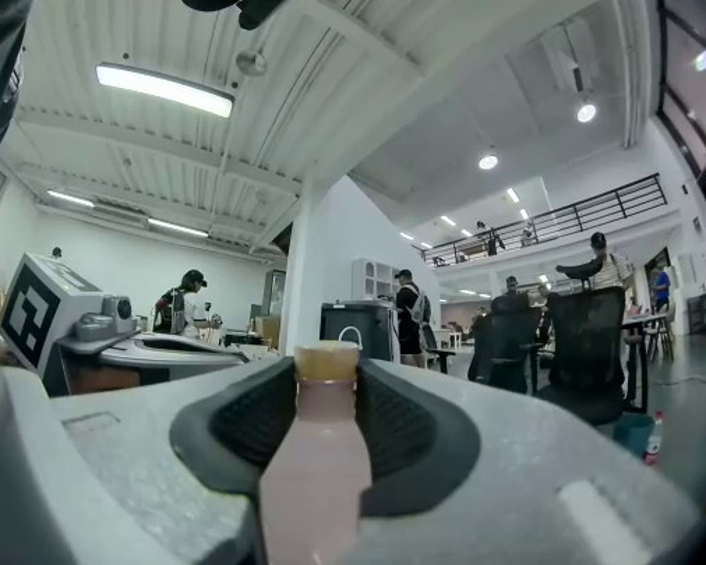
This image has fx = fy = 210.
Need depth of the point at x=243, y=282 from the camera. 4.63 m
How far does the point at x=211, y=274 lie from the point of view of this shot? 4.18 m
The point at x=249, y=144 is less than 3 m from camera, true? yes
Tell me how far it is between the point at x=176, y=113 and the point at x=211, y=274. 3.67 m
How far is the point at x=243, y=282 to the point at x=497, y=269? 6.76 m
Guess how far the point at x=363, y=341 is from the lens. 1.80 m
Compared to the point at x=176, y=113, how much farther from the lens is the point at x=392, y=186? 5.88 m
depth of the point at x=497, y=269 5.51 m
